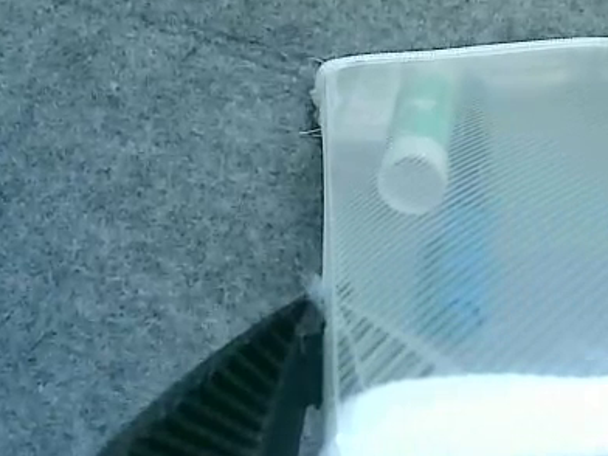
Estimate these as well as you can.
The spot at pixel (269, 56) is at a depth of 26.7 cm.
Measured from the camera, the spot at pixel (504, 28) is 25.5 cm away.
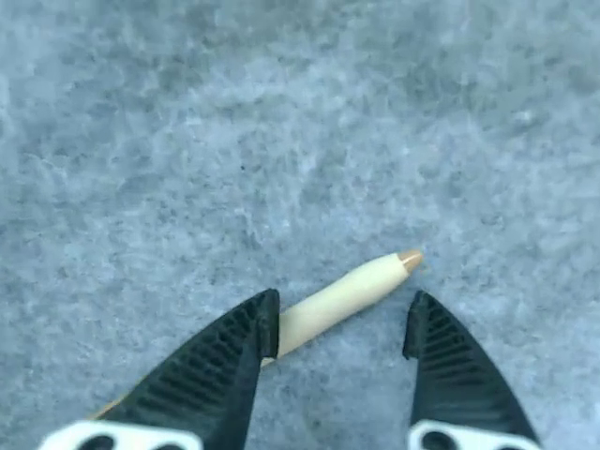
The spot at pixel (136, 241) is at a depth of 12.3 cm.
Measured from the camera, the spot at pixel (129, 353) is 13.4 cm away.
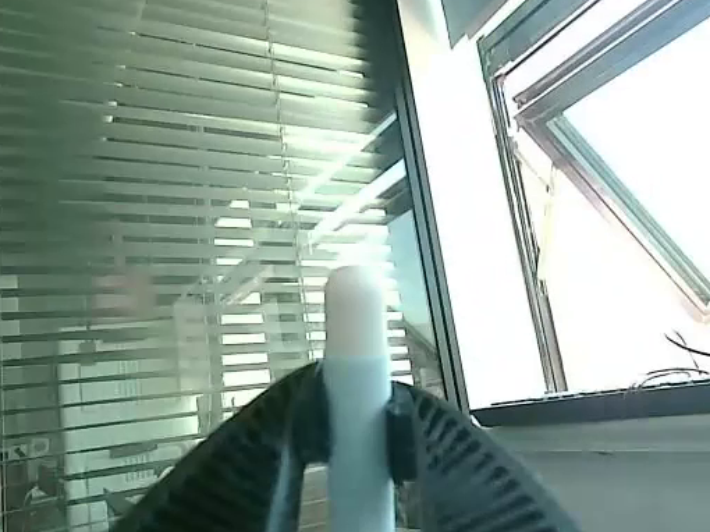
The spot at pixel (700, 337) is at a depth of 96.5 cm.
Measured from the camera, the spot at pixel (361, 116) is 85.7 cm away.
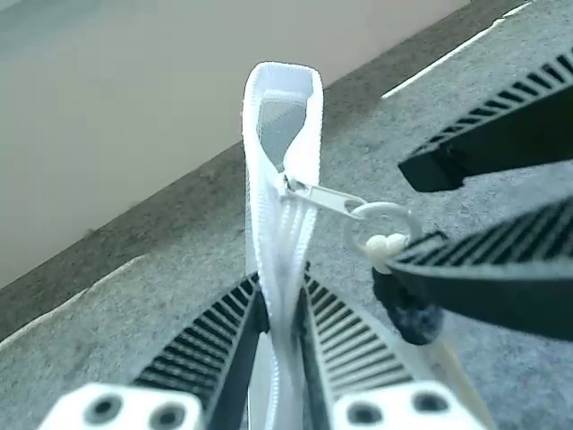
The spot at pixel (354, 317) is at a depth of 10.0 cm.
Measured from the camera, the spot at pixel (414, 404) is 7.3 cm away.
